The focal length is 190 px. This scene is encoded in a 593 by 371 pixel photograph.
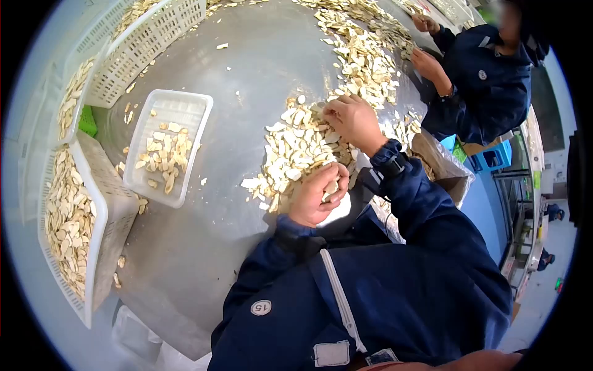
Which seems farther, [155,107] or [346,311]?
[155,107]

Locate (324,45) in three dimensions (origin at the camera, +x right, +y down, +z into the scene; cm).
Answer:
(9.6, -38.3, 44.2)

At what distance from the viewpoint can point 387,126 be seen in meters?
0.440

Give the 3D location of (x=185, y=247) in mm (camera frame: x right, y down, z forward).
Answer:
(-250, 161, 379)

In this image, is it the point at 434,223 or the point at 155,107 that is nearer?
the point at 434,223

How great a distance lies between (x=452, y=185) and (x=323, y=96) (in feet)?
2.422

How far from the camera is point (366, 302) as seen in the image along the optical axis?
16.3cm

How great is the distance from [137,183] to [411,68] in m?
0.897

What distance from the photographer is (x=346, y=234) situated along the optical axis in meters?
0.406

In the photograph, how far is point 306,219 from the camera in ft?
1.162

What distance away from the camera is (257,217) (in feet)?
1.316

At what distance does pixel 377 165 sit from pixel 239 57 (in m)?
0.429

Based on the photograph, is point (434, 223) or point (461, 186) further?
point (461, 186)

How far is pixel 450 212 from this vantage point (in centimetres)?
24.6

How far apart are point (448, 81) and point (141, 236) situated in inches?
37.95

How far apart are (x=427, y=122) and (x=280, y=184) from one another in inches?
24.64

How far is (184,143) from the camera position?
37.4cm

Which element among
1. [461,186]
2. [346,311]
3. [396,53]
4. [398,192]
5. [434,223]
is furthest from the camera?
[461,186]

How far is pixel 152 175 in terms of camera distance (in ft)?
1.225

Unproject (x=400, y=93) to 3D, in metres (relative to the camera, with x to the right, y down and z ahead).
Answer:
(0.323, -0.255, 0.457)

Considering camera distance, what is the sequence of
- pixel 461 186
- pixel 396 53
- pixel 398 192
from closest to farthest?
pixel 398 192 → pixel 396 53 → pixel 461 186

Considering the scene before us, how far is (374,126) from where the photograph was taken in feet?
1.107

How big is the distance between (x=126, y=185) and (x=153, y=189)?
9.3 centimetres
